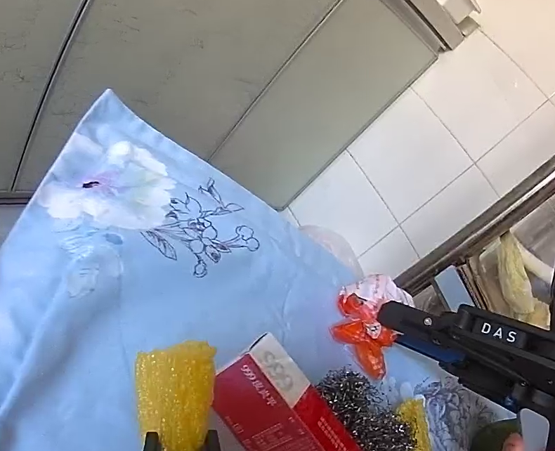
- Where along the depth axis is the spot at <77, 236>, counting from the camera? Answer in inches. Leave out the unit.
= 8.1
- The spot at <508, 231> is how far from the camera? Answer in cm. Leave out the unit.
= 57.6
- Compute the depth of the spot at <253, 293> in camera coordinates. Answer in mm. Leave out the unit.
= 273
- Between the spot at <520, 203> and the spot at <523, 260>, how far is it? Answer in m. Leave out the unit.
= 0.115
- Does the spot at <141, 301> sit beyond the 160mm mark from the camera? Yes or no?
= yes
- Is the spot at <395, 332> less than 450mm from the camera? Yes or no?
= yes
